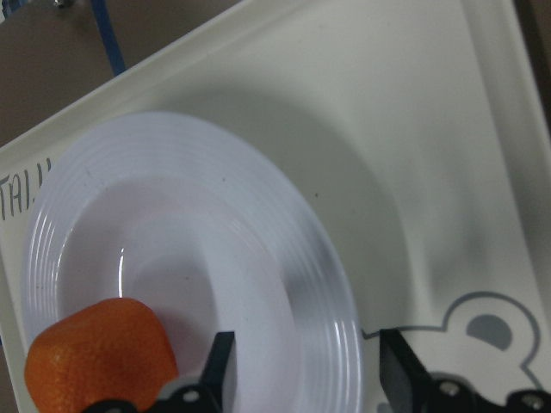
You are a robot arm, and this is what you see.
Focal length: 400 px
Camera-to-point (404, 321) range?
(a) 26.3 cm
(b) 16.9 cm
=> b
Camera-to-point (509, 231) range?
(a) 8.7 cm
(b) 14.7 cm
=> b
Camera-to-point (344, 366) range?
(a) 167.0 cm
(b) 78.9 cm
(c) 37.3 cm
(d) 17.6 cm
=> d
Camera-to-point (476, 323) range?
(a) 29.3 cm
(b) 15.7 cm
(c) 54.9 cm
(d) 102.6 cm
=> b
Camera-to-point (399, 300) range?
(a) 33.8 cm
(b) 16.9 cm
=> b
Camera-to-point (98, 379) range?
(a) 9.4 cm
(b) 18.6 cm
(c) 13.2 cm
(d) 26.2 cm
=> b
how far away is point (504, 335) from the camera in this shot
(a) 15.3 cm
(b) 22.3 cm
=> a
